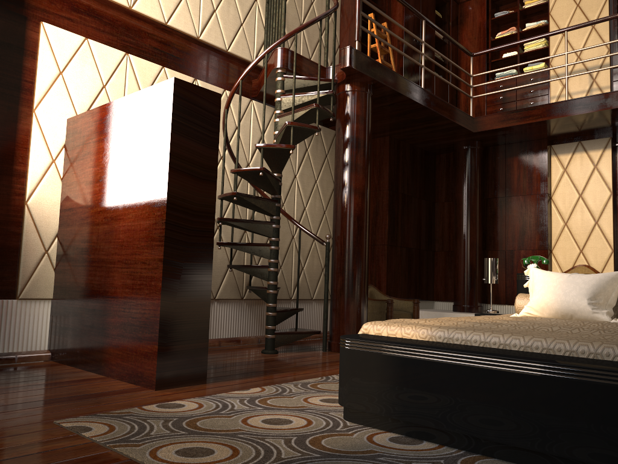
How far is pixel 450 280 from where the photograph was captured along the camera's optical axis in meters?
6.45

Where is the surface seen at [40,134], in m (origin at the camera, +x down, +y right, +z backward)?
(-0.62, -1.70, -3.39)

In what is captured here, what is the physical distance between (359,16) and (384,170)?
6.61ft

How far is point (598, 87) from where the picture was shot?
5.64 meters

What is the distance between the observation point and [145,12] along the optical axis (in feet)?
13.1

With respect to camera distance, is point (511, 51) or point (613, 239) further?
point (511, 51)

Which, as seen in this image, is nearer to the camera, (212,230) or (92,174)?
(212,230)

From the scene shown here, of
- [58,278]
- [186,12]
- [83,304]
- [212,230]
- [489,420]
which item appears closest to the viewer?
[489,420]

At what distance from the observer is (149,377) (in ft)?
8.52

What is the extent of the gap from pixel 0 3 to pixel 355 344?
3.08 metres

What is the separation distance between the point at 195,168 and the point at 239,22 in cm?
242

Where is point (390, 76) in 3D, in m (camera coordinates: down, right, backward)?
(-1.32, 0.69, -4.54)

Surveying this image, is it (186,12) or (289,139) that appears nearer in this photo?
(289,139)

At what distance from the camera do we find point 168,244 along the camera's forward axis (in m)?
2.65

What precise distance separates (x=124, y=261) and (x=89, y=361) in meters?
0.65

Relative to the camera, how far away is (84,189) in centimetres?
326

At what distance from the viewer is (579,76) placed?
577 cm

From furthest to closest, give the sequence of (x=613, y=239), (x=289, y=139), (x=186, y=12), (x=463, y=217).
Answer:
(x=463, y=217) > (x=613, y=239) > (x=186, y=12) > (x=289, y=139)

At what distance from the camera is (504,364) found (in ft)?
5.48

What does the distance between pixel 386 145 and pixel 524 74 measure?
5.15 ft

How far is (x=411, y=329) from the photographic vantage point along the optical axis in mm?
2185

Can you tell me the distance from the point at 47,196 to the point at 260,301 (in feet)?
6.64

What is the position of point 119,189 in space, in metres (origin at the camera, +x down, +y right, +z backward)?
(-0.24, -1.05, -2.97)
